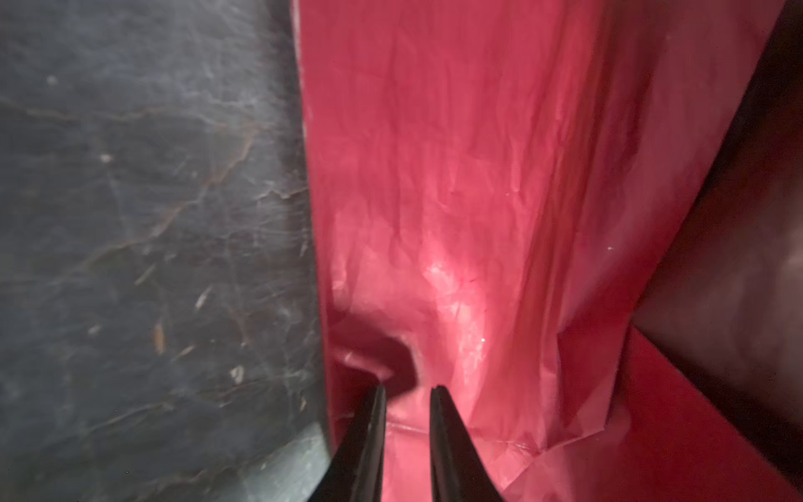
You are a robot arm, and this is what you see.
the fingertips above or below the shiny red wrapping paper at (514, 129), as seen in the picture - below
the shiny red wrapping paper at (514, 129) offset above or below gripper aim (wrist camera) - up by 0.076 meters
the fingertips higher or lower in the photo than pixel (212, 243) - lower
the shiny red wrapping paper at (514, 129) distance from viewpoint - 0.103 meters
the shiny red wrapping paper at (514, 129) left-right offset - right by 0.041 meters
